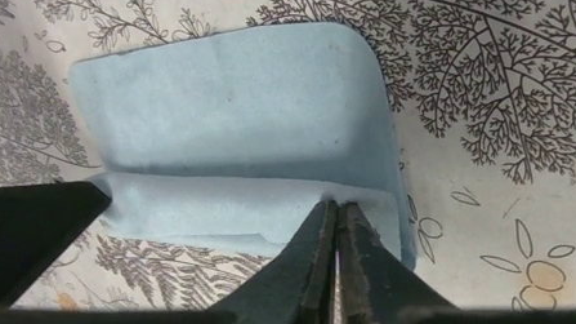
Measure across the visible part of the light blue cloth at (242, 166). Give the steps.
Physical size ≈ 7.3 cm
Edge pixels: (218, 35), (258, 248)
Size in pixels = √((258 - 218)² + (248 - 35)²) = 217 px
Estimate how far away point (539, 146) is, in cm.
12.6
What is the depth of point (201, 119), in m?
0.184
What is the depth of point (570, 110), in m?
0.120
